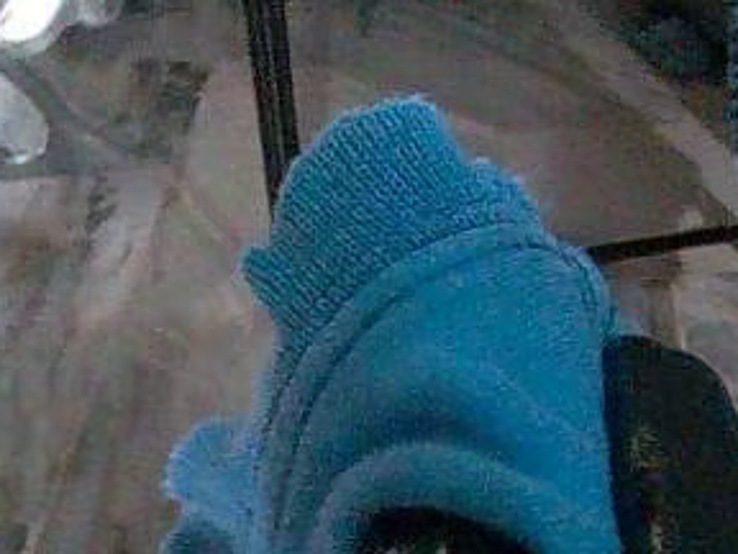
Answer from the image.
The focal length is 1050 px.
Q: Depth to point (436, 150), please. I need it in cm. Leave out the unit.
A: 9
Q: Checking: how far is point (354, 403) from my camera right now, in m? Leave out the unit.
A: 0.08
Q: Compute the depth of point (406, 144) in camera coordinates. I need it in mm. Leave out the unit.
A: 89
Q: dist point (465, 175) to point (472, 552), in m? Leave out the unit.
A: 0.04
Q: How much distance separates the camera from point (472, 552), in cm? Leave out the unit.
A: 6
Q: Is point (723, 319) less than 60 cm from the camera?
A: Nope
